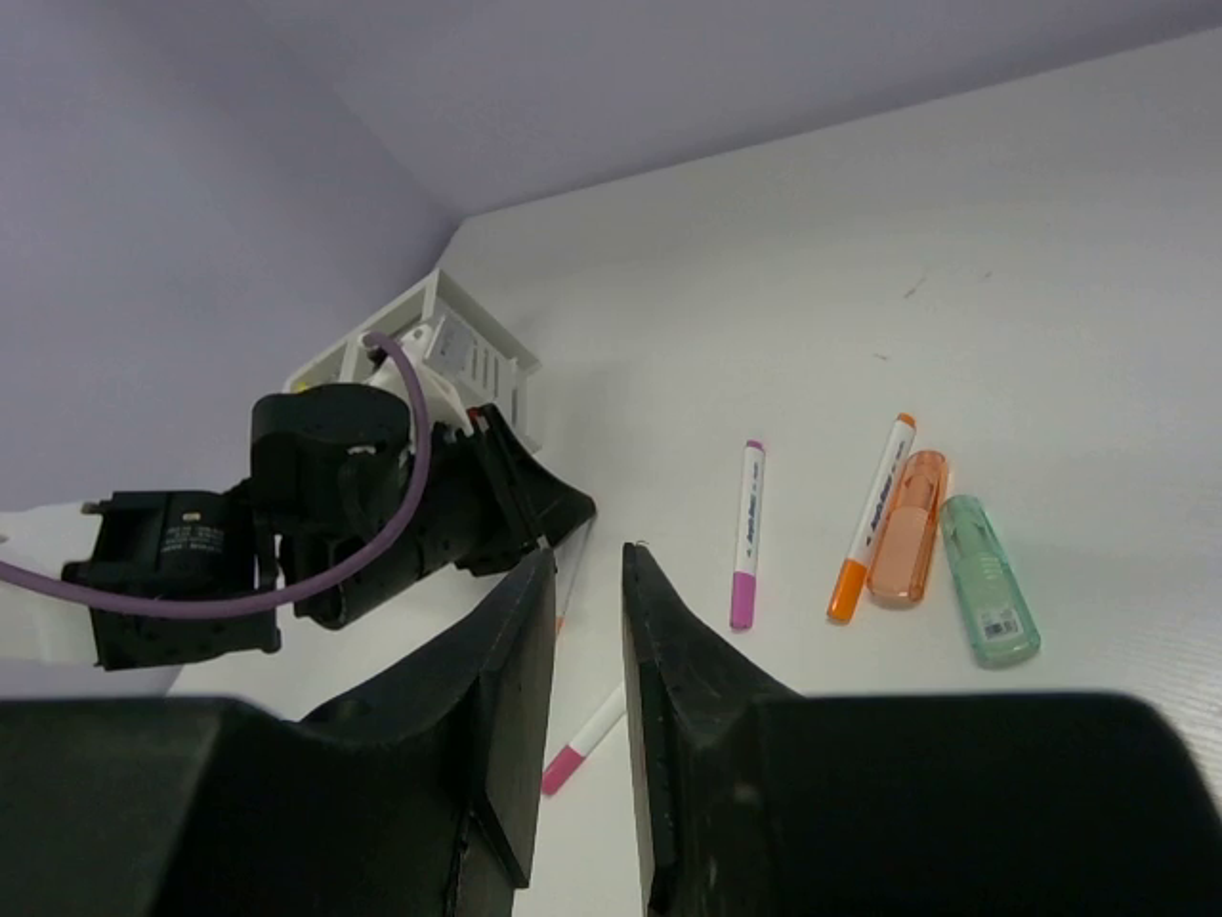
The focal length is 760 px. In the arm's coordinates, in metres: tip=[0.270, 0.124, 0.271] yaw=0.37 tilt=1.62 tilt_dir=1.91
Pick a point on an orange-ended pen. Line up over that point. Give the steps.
Orange-ended pen: at (863, 545)
Where the gripper would land: (951, 865)
Offset right in the image ≈ 0.004 m
Offset up in the image ≈ 0.148 m
Image right, in the arm's axes = (cos(yaw), sin(yaw)) = (cos(0.37), sin(0.37)) = (0.932, 0.362)
Image up, in the arm's axes = (-sin(yaw), cos(yaw)) = (-0.362, 0.932)
Move = offset right × image right + offset up × image up = 0.004 × (0.932, 0.362) + 0.148 × (-0.362, 0.932) = (-0.050, 0.139) m
New position = tip + move = (0.270, 0.124) + (-0.050, 0.139) = (0.220, 0.263) m
Length of the move = √((-0.050)² + 0.139²) = 0.148 m
Lined up already (within 0.02 m)? 0.148 ≥ 0.02, so no
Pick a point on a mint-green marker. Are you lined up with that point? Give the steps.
Mint-green marker: at (1003, 635)
Where the gripper would land: (951, 865)
Offset right in the image ≈ 0.050 m
Offset up in the image ≈ 0.077 m
Image right, in the arm's axes = (cos(yaw), sin(yaw)) = (cos(0.37), sin(0.37)) = (0.932, 0.362)
Image up, in the arm's axes = (-sin(yaw), cos(yaw)) = (-0.362, 0.932)
Move = offset right × image right + offset up × image up = 0.050 × (0.932, 0.362) + 0.077 × (-0.362, 0.932) = (0.019, 0.090) m
New position = tip + move = (0.270, 0.124) + (0.019, 0.090) = (0.289, 0.214) m
Length of the move = √(0.019² + 0.090²) = 0.092 m
Lined up (within 0.02 m)? 0.092 ≥ 0.02, so no
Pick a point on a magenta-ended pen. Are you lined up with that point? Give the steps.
Magenta-ended pen: at (753, 457)
Where the gripper would land: (951, 865)
Offset right in the image ≈ -0.047 m
Offset up in the image ≈ 0.237 m
Image right, in the arm's axes = (cos(yaw), sin(yaw)) = (cos(0.37), sin(0.37)) = (0.932, 0.362)
Image up, in the arm's axes = (-sin(yaw), cos(yaw)) = (-0.362, 0.932)
Move = offset right × image right + offset up × image up = -0.047 × (0.932, 0.362) + 0.237 × (-0.362, 0.932) = (-0.130, 0.204) m
New position = tip + move = (0.270, 0.124) + (-0.130, 0.204) = (0.140, 0.328) m
Length of the move = √((-0.130)² + 0.204²) = 0.242 m
Lined up (within 0.02 m)? 0.242 ≥ 0.02, so no
